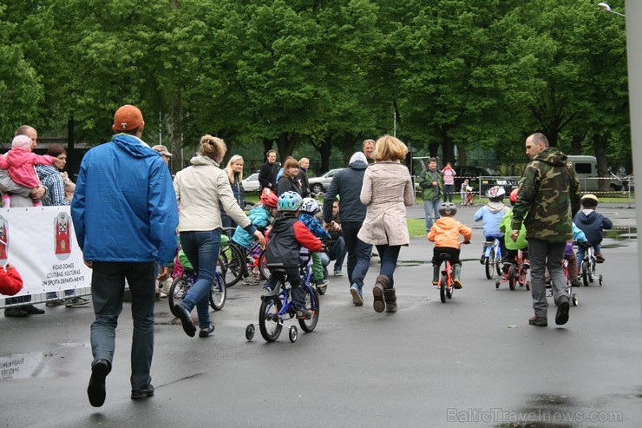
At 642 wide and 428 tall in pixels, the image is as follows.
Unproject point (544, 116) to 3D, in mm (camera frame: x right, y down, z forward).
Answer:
(14413, -6269, 65812)

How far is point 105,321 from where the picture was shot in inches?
282

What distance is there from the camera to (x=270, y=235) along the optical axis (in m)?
10.3

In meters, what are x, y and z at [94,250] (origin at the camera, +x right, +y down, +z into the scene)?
(-1.57, 0.25, 7.07)

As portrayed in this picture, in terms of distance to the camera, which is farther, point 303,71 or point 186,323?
point 303,71

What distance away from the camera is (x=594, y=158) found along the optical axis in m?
66.8

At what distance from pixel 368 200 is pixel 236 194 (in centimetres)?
649

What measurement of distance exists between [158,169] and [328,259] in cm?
810

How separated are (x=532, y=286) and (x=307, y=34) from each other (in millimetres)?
46575

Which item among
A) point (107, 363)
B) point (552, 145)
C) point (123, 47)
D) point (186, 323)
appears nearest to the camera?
point (107, 363)

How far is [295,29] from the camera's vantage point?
2179 inches

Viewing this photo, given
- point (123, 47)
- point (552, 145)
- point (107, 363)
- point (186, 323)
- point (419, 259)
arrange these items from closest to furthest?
point (107, 363)
point (186, 323)
point (419, 259)
point (123, 47)
point (552, 145)

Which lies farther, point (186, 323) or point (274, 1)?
point (274, 1)

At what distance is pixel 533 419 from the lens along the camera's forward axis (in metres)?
6.52

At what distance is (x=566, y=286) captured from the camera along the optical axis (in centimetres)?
1226

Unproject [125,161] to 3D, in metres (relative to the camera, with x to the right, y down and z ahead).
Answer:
(-1.37, -0.37, 7.14)

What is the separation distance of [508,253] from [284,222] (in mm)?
5175

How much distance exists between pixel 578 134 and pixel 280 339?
59.0 m

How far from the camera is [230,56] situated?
5647 centimetres

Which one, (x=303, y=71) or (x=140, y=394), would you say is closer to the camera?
(x=140, y=394)

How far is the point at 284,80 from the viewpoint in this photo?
55031mm

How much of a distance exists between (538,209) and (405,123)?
4889 centimetres

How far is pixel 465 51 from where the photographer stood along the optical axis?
56.0 metres
